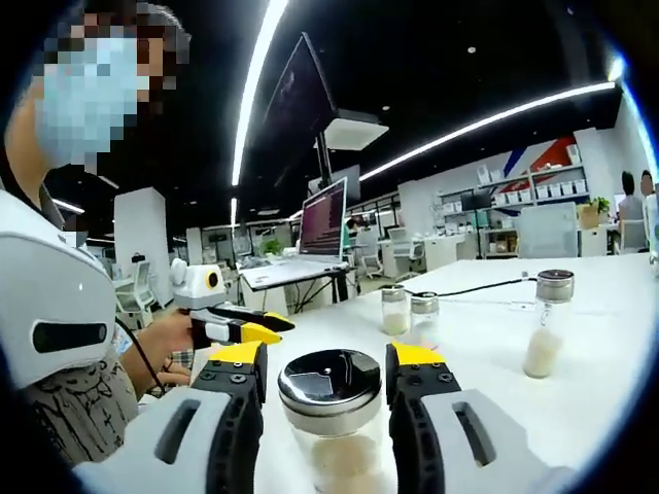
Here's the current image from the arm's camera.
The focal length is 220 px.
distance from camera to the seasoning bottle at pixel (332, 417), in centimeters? 6.9 centimeters
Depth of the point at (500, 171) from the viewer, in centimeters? 353.1 centimeters
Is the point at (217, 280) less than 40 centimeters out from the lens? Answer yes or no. Yes
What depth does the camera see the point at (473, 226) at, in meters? 3.341 meters
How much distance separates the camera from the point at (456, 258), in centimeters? 316.6 centimeters
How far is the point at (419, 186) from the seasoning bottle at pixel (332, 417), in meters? 5.856 meters
